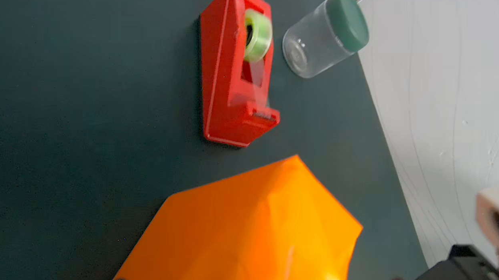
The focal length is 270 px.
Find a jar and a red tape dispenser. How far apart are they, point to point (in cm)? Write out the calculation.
Jar: pixel (330, 34), depth ≈ 37.5 cm
Red tape dispenser: pixel (237, 29), depth ≈ 26.8 cm
Gap in the image plane ≈ 12.7 cm
Depth gap = 37.5 − 26.8 = 10.7 cm
Distance = √(gap in the image plane² + depth gap²) = √(12.7² + 10.7²) = 16.6 cm
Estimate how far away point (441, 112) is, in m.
0.613
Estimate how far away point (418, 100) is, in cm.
63.9
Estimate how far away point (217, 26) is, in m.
0.287
